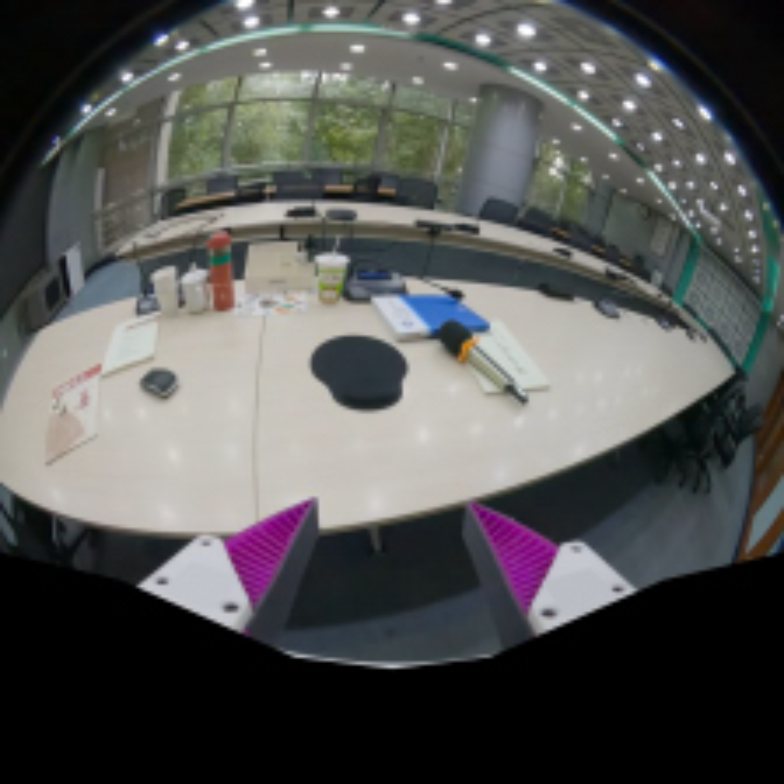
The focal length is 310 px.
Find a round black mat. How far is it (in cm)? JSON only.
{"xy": [358, 369], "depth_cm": 64.0}
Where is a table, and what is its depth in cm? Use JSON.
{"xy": [246, 439], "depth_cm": 46.8}
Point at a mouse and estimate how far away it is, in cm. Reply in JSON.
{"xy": [159, 383], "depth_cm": 48.8}
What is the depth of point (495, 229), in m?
2.475
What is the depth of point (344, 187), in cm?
345.9
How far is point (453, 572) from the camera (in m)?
1.030
